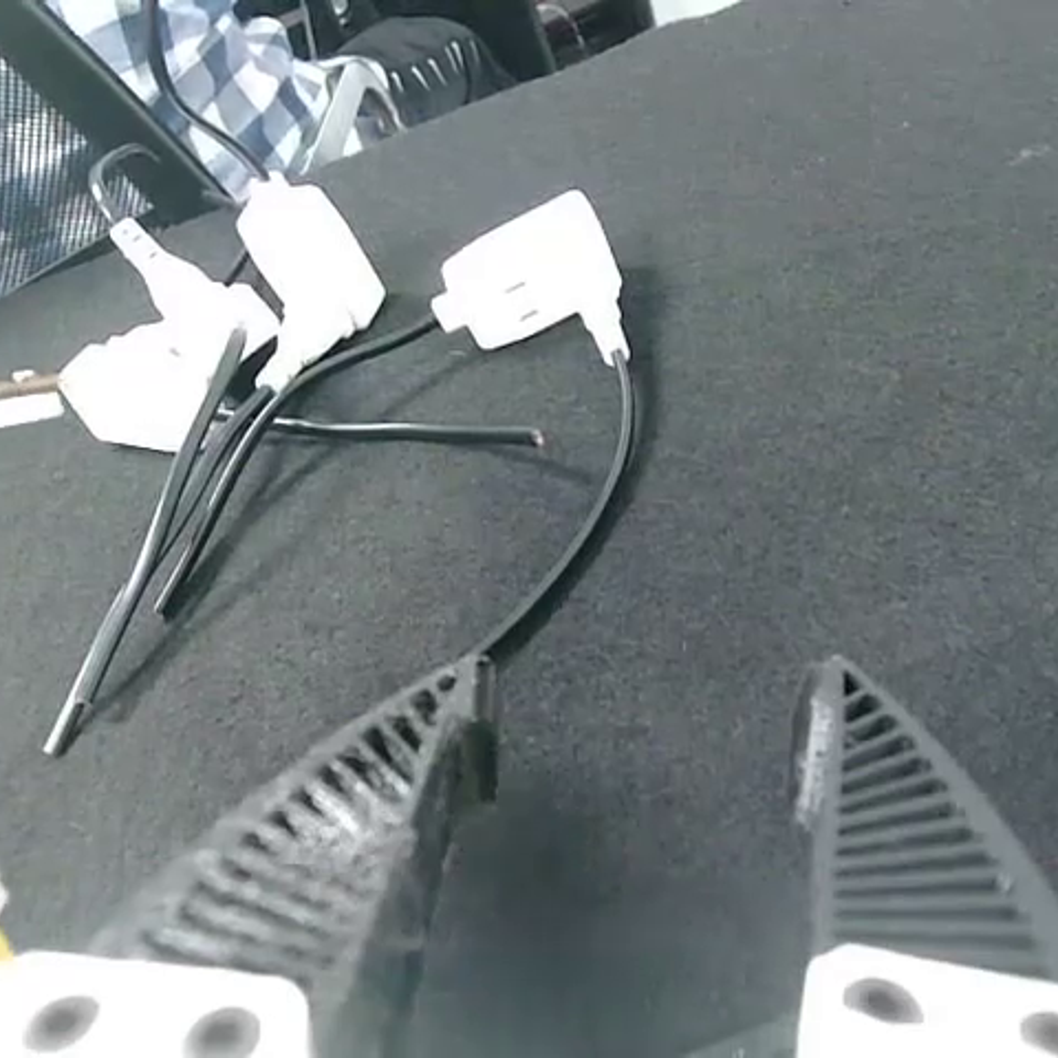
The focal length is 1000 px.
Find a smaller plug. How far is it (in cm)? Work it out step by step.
Pixel: (307, 252)
Edge pixels: (301, 184), (323, 352)
Apparent span = √((323 − 301)² + (352 − 184)²) = 169 px
Actual span ≈ 5.2 cm
Depth = focal length × actual span / apparent span = 1000 × 5.2 / 169 = 30.8 cm
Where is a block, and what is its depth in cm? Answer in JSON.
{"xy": [139, 382], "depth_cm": 32.4}
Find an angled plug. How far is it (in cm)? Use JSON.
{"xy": [530, 270], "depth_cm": 28.6}
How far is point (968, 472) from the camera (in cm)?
22.2
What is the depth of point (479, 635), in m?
0.246
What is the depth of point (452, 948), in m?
0.204
